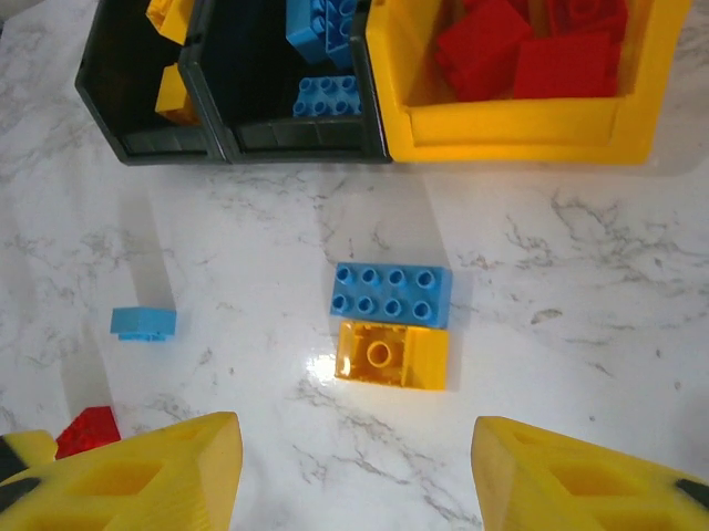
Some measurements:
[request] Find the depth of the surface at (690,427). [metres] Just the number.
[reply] 0.181
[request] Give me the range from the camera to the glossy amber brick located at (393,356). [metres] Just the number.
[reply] 0.225
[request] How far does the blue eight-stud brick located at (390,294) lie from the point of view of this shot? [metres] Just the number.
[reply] 0.234
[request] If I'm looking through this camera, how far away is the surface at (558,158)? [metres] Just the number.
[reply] 0.201
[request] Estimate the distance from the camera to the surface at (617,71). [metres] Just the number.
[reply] 0.200
